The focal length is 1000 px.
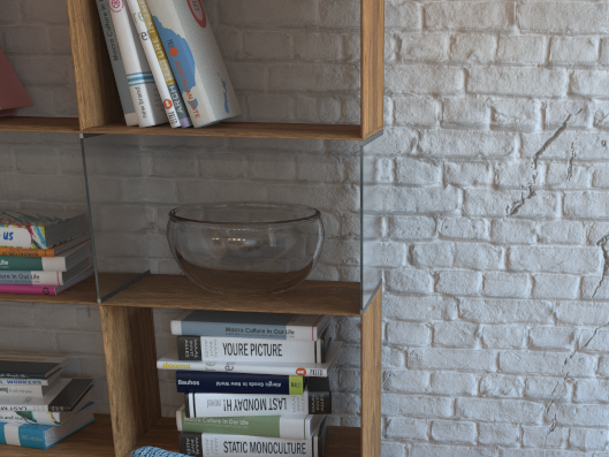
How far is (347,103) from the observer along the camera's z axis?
2800 mm

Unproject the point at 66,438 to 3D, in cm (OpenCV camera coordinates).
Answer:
(-67, 57, 282)

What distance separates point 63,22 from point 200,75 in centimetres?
57

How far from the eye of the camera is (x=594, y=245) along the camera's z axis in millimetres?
2725

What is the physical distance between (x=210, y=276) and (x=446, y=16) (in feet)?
2.90

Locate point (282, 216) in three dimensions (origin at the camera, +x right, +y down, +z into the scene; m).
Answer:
(-0.06, -0.03, 2.86)

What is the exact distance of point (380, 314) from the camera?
2.79 meters

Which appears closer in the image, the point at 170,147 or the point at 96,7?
the point at 96,7

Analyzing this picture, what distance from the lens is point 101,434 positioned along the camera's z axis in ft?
9.32

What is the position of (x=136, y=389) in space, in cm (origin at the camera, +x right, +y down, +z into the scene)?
(-46, 43, 279)

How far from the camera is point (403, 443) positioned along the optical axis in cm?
292

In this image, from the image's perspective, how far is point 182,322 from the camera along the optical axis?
2.63 m

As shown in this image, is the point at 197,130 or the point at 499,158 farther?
the point at 499,158

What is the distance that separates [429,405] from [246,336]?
62 cm

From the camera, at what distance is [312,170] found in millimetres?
2846

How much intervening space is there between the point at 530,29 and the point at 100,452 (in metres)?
1.56

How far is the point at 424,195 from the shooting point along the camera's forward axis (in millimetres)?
2796

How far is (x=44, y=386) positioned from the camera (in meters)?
2.85

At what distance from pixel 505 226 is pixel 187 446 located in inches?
40.9

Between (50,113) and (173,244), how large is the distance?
0.60 m

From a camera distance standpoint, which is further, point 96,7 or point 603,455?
point 603,455
